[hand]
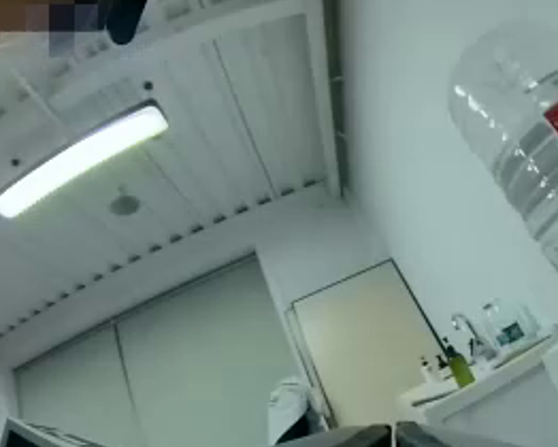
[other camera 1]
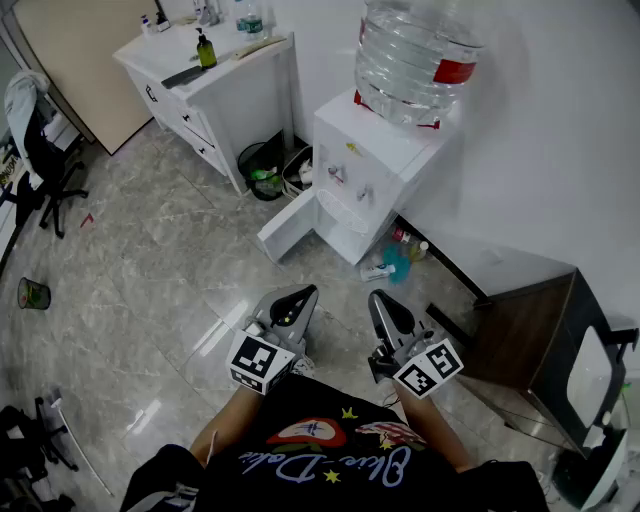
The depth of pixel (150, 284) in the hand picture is 10.0 ft.
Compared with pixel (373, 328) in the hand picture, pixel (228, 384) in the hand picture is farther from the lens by 1.4 ft.
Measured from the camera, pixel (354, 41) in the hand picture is 5.3 ft away.
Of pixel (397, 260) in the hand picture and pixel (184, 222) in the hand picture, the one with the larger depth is pixel (184, 222) in the hand picture.
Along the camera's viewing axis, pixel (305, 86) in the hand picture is 7.2 ft out.
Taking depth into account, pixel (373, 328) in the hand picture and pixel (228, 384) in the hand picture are 4.2 ft apart.
